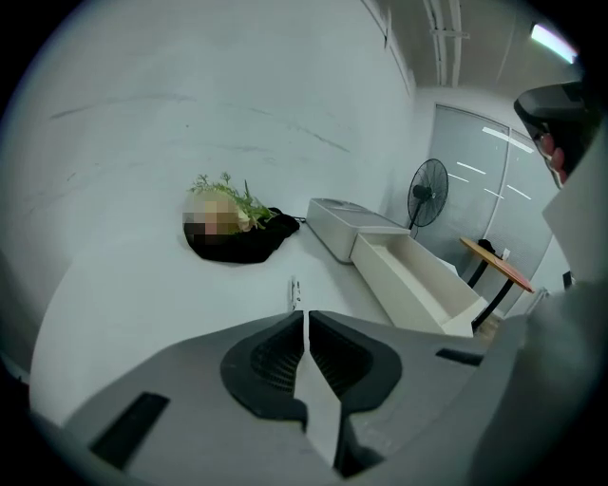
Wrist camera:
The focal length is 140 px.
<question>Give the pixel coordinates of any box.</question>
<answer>(419,275)</answer>
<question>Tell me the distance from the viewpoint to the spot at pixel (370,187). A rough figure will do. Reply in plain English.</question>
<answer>Seen from the camera, the spot at pixel (370,187) lies at a depth of 42 in.</answer>
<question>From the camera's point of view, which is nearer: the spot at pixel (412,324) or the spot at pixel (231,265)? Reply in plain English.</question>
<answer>Between the spot at pixel (231,265) and the spot at pixel (412,324), the nearer to the camera turns out to be the spot at pixel (412,324).</answer>
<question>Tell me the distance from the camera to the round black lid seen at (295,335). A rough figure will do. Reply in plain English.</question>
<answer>There isn't a round black lid in this view.</answer>
